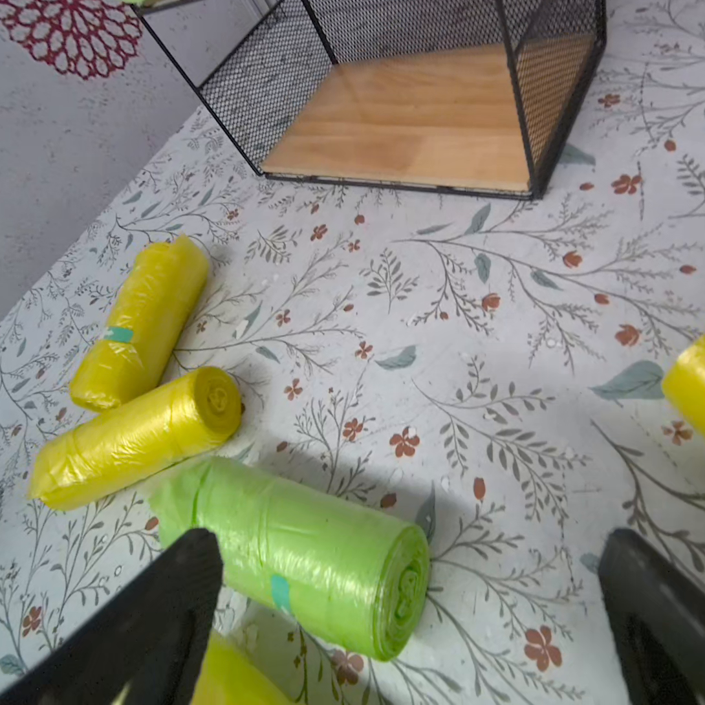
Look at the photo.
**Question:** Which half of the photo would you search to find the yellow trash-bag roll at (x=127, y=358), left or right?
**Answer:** Left.

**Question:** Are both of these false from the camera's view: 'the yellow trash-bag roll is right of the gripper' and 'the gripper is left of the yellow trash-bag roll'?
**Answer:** Yes.

